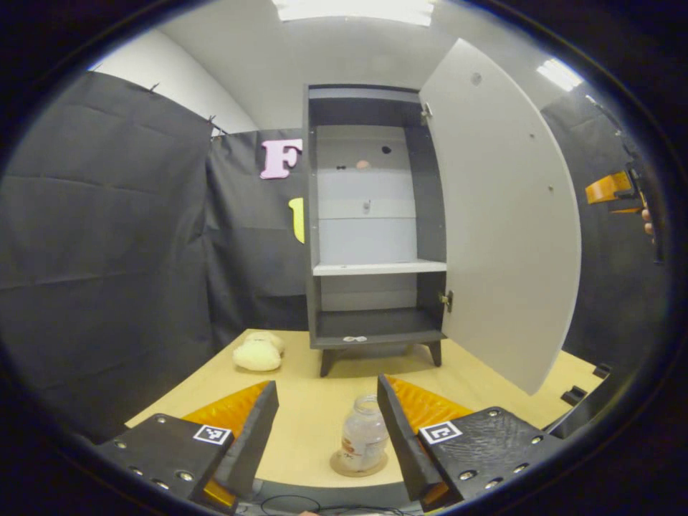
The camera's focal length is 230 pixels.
(1) how far away is the spot at (x=283, y=123) from the camera in this shot
Write numbers in words.
Solution: Two hundred seventy-seven centimetres
(2) farther from camera: the spot at (x=361, y=327) than the spot at (x=505, y=325)? Answer yes or no.
Solution: Yes
(3) Who's farther from the camera here, the spot at (x=217, y=317) or the spot at (x=427, y=303)?
Solution: The spot at (x=217, y=317)
(4) Which is closer to the camera if you compare the spot at (x=445, y=133) and the spot at (x=389, y=289)?
Solution: The spot at (x=445, y=133)
(5) Between the spot at (x=217, y=317) and the spot at (x=389, y=289), how far is it? Write numbers in words.
Solution: Ninety-six centimetres
(6) So how far is the spot at (x=427, y=303) from the spot at (x=445, y=133)? Write numbers in words.
Solution: Fifty-nine centimetres
